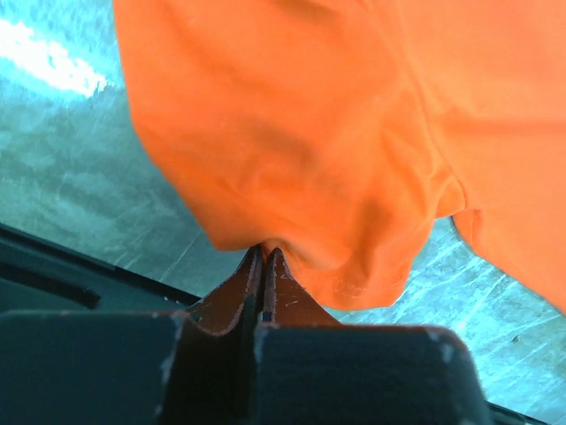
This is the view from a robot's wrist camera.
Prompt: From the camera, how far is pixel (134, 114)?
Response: About 12.9 centimetres.

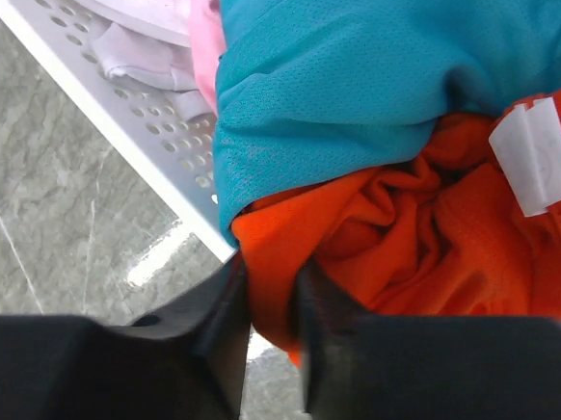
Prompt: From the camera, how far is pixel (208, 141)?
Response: About 20.6 centimetres.

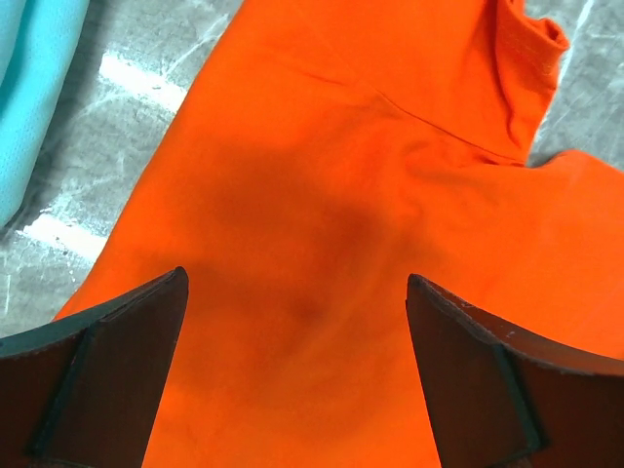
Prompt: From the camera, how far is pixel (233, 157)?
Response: About 19.2 centimetres.

